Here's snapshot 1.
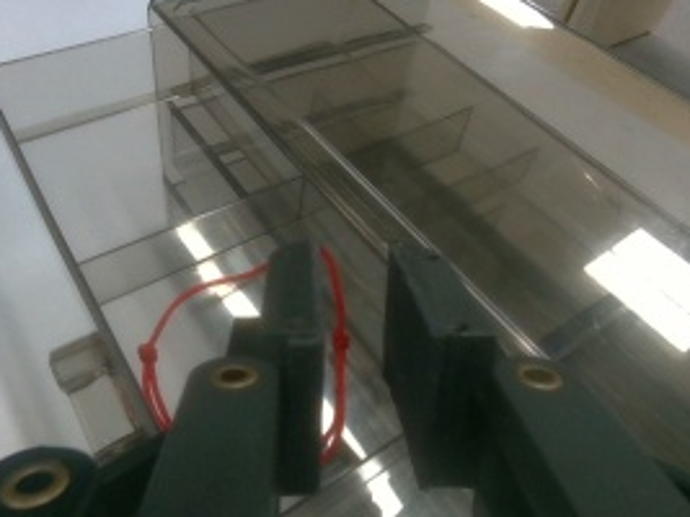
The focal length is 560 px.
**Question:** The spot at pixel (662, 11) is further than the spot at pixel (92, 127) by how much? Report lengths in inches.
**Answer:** 65.2 inches

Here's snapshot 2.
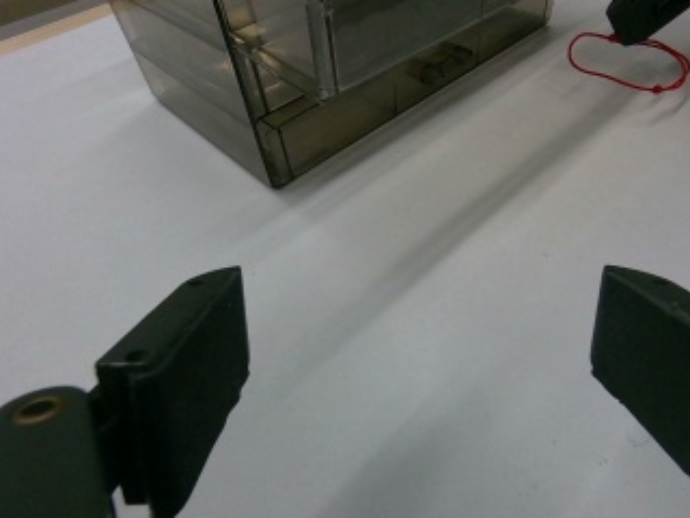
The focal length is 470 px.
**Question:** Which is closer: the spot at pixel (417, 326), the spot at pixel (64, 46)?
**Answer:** The spot at pixel (417, 326)

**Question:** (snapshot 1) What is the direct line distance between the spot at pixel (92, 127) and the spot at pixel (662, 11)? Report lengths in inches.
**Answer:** 83.3 inches

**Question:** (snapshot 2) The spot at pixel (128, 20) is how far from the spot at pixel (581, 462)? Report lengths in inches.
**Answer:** 11.4 inches

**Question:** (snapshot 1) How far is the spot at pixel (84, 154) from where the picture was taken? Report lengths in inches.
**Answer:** 10.7 inches

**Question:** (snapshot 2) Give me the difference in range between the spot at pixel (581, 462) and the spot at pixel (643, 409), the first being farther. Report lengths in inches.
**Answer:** 2.2 inches

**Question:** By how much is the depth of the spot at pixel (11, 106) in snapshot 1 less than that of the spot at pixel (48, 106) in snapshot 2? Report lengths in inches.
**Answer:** 5.9 inches

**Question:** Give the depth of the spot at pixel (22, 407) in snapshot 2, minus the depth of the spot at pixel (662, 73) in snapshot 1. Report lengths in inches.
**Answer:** -65.3 inches

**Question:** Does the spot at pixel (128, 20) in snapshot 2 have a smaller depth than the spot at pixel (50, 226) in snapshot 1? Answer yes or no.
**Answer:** No

